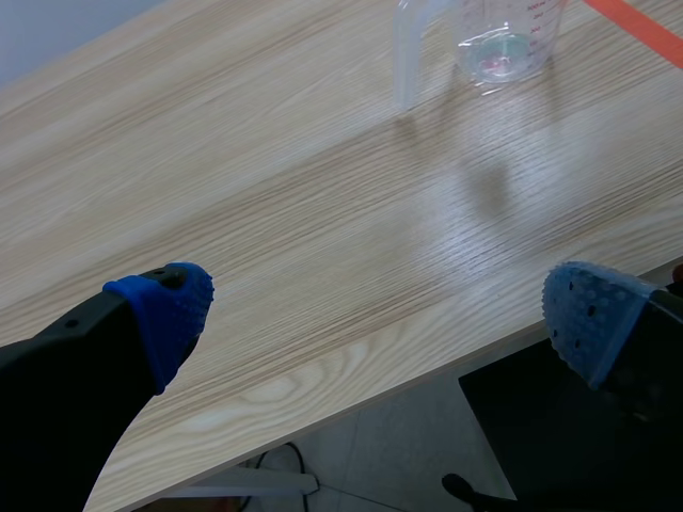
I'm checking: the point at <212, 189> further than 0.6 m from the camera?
no
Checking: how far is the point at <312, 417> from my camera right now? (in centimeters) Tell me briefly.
The range from the camera to the point at <312, 417> is 25.1 cm.
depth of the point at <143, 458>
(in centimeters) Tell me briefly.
From the lens, the point at <143, 458> is about 26.9 cm away.
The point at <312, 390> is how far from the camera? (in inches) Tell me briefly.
Relative to the camera, the point at <312, 390> sits at a depth of 10.2 in.
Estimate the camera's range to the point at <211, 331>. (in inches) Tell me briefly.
Relative to the camera, the point at <211, 331> sits at a depth of 11.8 in.
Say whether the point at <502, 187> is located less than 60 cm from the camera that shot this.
yes
